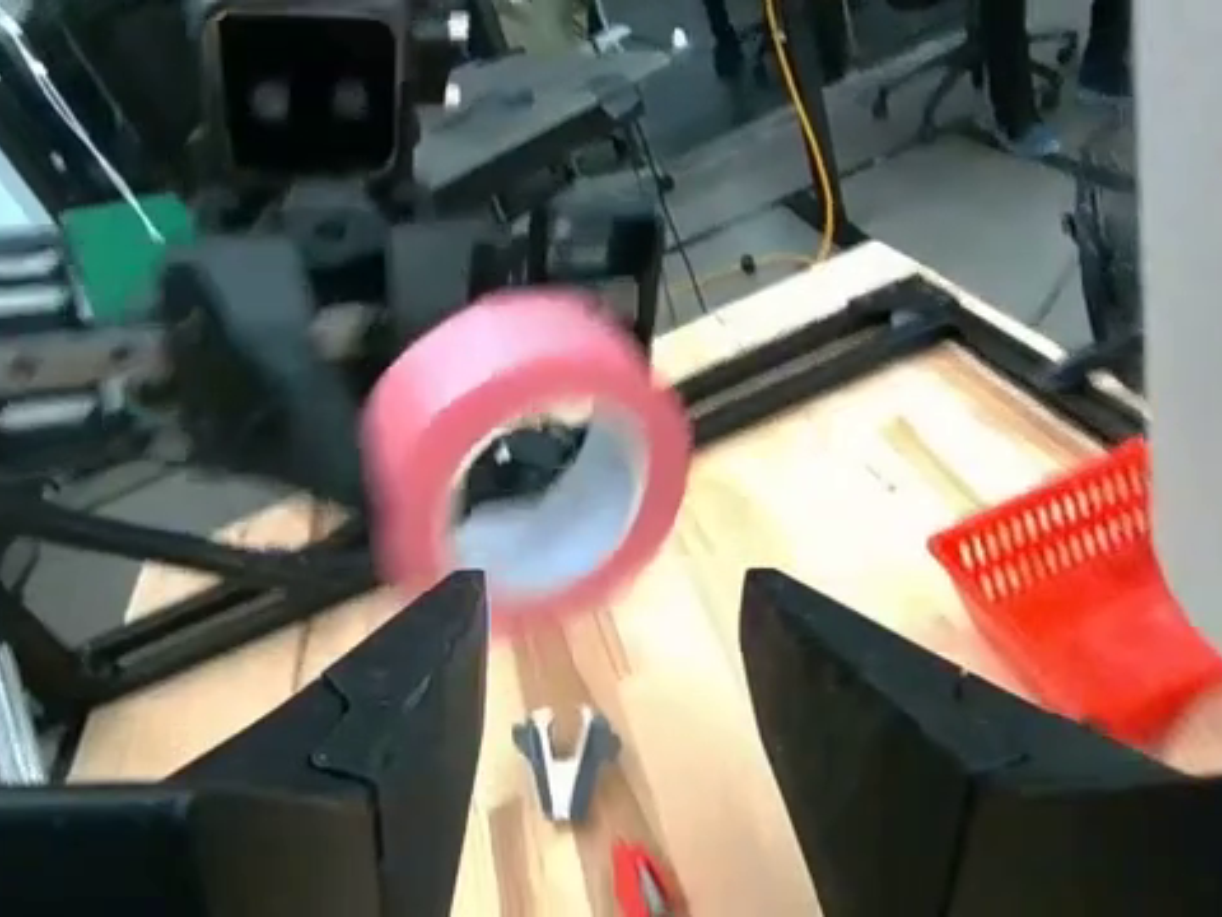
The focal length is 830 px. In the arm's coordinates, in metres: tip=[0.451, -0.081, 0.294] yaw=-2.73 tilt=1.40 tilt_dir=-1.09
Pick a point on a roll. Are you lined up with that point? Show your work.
Roll: pixel (528, 355)
Going straight down, the gripper lands: below the image
Error right in the image ≈ -0.006 m
Error up in the image ≈ 0.036 m
Image right, in the arm's axes = (cos(yaw), sin(yaw)) = (cos(-2.73), sin(-2.73)) = (-0.916, -0.400)
Image up, in the arm's axes = (-sin(yaw), cos(yaw)) = (0.400, -0.916)
Move = error right × image right + error up × image up = -0.006 × (-0.916, -0.400) + 0.036 × (0.400, -0.916) = (0.020, -0.031) m
New position = tip + move = (0.451, -0.081) + (0.020, -0.031) = (0.471, -0.112) m
Length of the move = √(0.020² + (-0.031)²) = 0.037 m
Lined up (within 0.02 m)? 0.037 ≥ 0.02, so no
